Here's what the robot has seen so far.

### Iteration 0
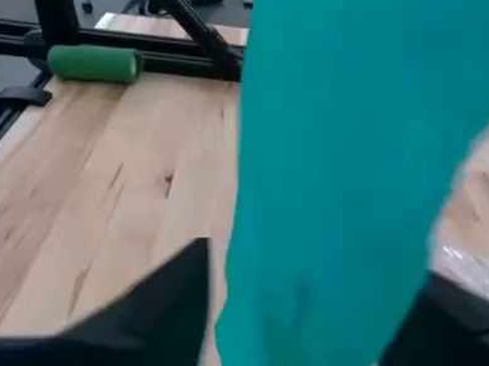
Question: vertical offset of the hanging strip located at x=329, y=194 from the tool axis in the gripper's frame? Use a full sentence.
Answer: In the wrist view, the vertical jog that puts the tool tip in line with the hanging strip located at x=329, y=194 is 3.2 centimeters up.


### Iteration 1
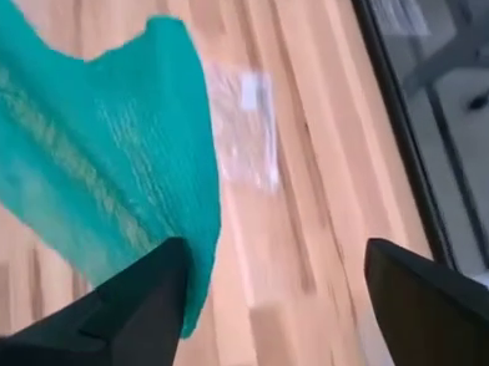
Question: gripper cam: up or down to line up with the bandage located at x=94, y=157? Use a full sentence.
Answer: In the camera picture, the jaws need to travel toward the bandage located at x=94, y=157 by going up.

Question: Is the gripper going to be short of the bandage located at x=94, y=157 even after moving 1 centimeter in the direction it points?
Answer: yes


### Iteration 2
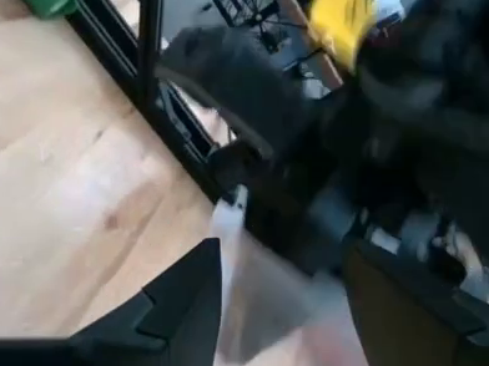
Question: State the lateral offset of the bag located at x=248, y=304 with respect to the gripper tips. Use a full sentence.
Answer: Measured left/right from the fingertips, the bag located at x=248, y=304 sits 0.8 centimeters left.


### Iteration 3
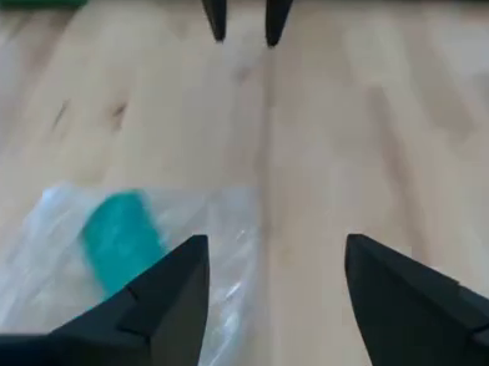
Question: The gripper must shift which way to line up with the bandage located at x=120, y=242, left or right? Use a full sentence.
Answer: Compared with the jaws, the bandage located at x=120, y=242 is off to the left.

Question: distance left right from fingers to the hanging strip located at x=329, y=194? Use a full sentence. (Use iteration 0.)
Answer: The off-center distance of the hanging strip located at x=329, y=194 from the gripper centerline is 0.4 centimeters right.

